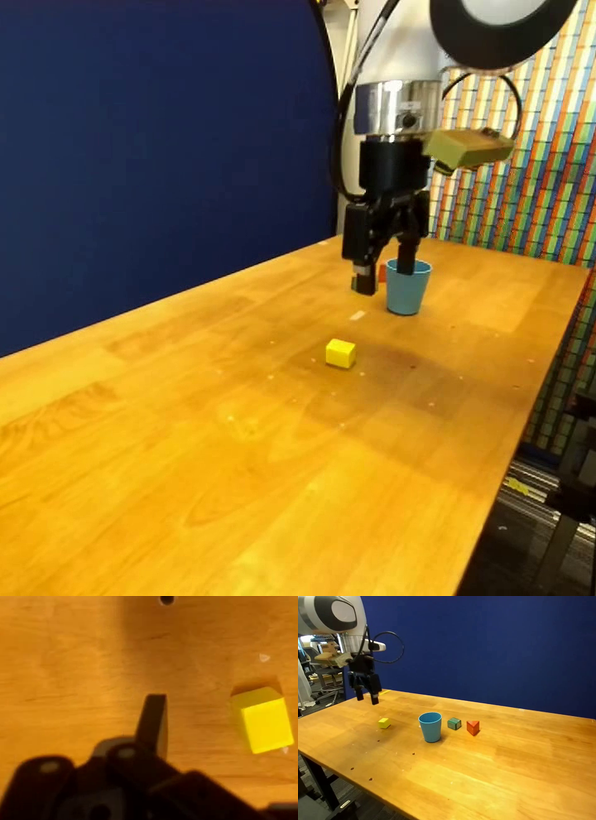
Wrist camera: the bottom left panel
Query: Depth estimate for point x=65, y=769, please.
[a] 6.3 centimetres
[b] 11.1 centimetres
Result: b
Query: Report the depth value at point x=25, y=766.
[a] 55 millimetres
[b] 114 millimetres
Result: b
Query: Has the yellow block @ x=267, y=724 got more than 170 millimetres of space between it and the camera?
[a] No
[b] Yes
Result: b
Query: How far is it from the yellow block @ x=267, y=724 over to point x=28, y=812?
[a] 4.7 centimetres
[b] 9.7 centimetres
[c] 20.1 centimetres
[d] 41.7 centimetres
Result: c
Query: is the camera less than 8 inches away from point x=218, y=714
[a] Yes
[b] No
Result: b
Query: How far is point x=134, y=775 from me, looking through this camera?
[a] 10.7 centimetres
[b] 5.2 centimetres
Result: a
